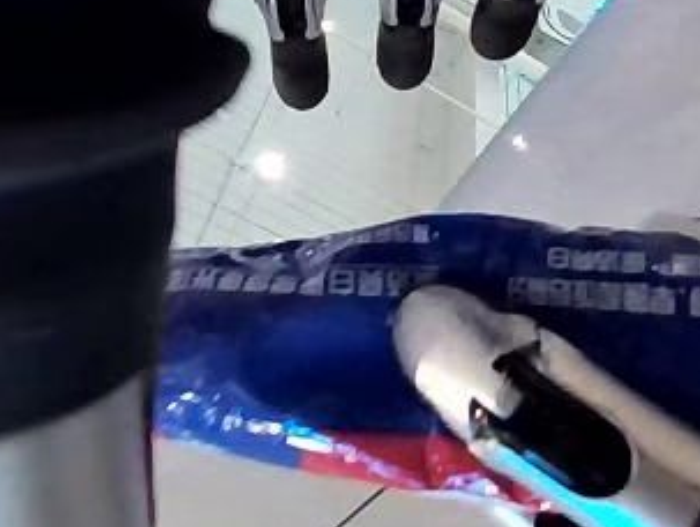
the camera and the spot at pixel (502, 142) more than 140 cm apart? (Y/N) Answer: N
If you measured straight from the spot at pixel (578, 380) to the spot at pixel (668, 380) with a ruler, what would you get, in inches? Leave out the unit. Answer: 0.6
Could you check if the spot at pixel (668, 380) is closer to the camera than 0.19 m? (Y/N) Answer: Y
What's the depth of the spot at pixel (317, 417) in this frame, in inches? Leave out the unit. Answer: 4.6
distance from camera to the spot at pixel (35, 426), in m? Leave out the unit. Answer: 0.063
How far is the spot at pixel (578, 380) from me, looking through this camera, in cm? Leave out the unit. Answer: 8.5
